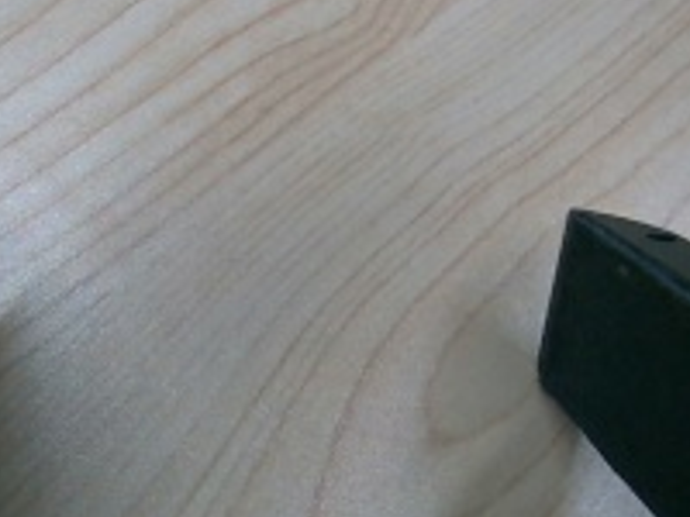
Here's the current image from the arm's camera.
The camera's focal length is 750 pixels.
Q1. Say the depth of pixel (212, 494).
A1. 0.095 m

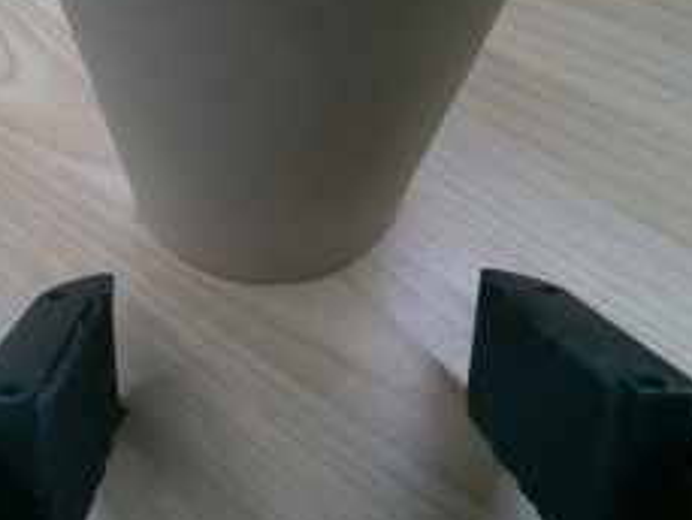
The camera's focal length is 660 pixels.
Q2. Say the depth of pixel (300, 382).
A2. 0.109 m

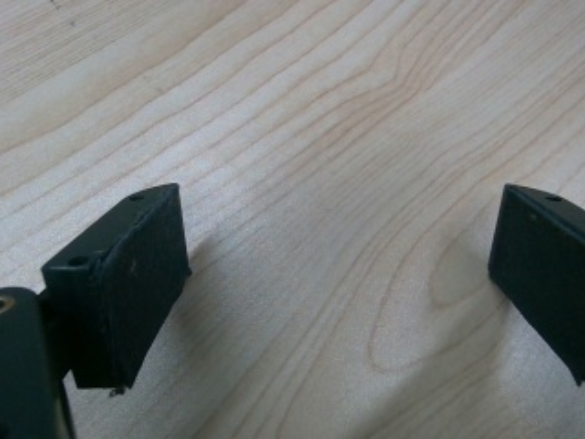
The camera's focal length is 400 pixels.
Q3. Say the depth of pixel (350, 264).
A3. 0.104 m

